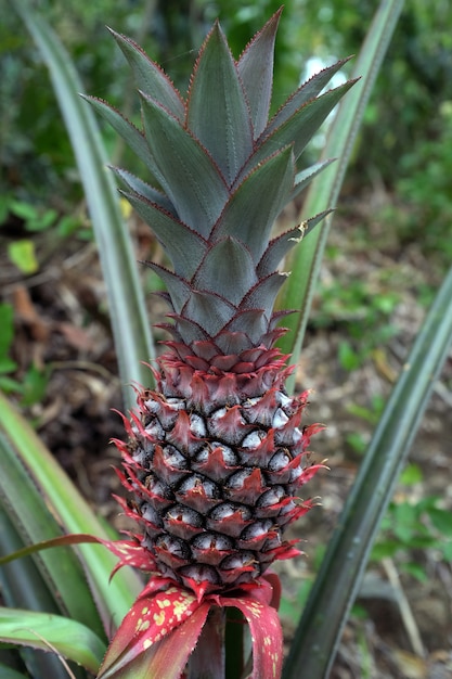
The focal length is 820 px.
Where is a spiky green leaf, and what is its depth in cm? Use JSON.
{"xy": [219, 106], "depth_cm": 37.0}
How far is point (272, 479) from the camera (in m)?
0.38
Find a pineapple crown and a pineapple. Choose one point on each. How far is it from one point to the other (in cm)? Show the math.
Pineapple crown: at (222, 184), depth ≈ 37.9 cm
Pineapple: at (221, 315), depth ≈ 38.0 cm
Difference in the image plane ≈ 6.0 cm
Depth difference = 38.0 - 37.9 = 0.1 cm
Distance = √(difference in the image plane² + depth difference²) = √(6.0² + 0.1²) = 6.0 cm
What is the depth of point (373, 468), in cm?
48.6
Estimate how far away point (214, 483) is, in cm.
37.5
